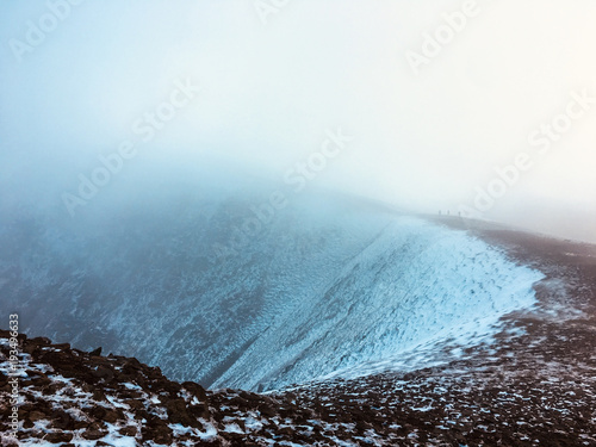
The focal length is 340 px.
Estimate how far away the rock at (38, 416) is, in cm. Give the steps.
Opposite edges: (24, 414), (50, 416)
Physical size ≈ 41.2 cm
Apparent size = sqrt((50 - 24)^2 + (416 - 414)^2) = 26 px
Depth = focal length * physical size / apparent size = 340 * 41.2 / 26 = 538.8 cm
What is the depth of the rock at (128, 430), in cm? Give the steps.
Opposite edges: (118, 431), (137, 431)
Physical size ≈ 31.5 cm
Apparent size = 137 - 118 = 19 px
Depth = focal length * physical size / apparent size = 340 * 31.5 / 19 = 563.7 cm
